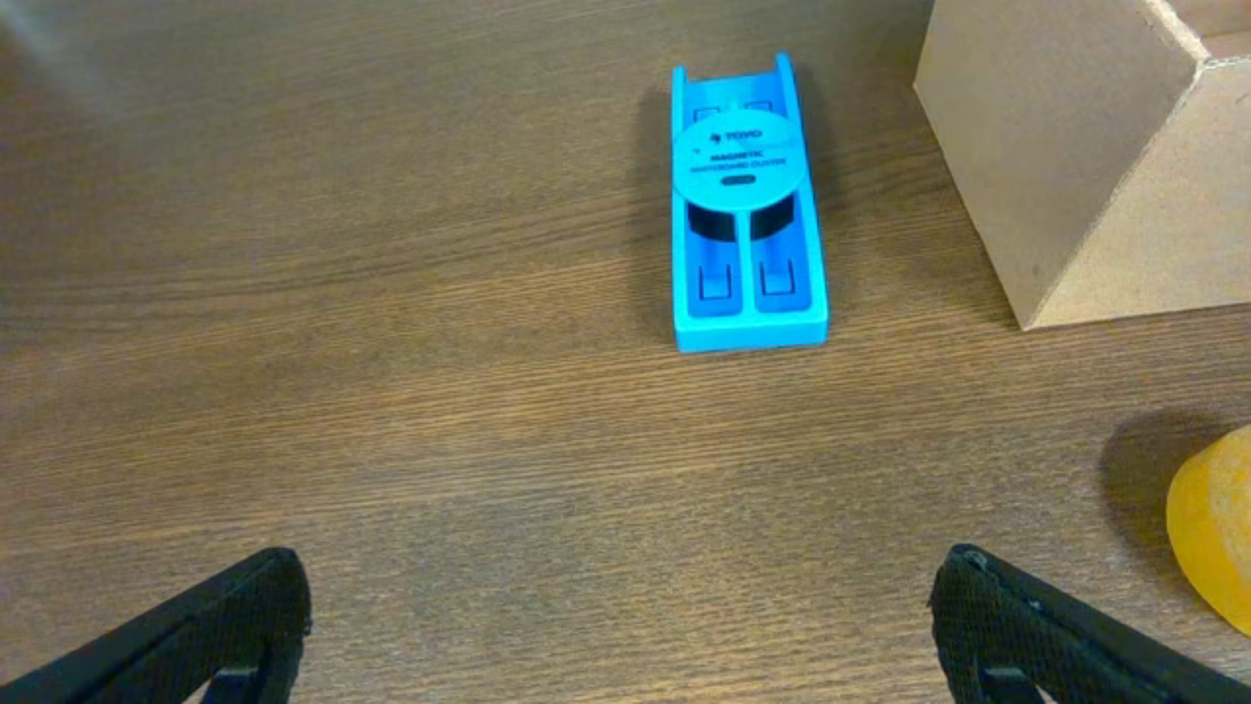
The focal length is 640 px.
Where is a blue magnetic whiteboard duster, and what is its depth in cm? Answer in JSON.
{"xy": [749, 270], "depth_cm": 22.2}
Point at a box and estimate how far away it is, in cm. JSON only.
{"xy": [1083, 94], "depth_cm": 16.5}
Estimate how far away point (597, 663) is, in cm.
18.6
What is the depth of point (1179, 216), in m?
0.167
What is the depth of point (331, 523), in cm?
22.3
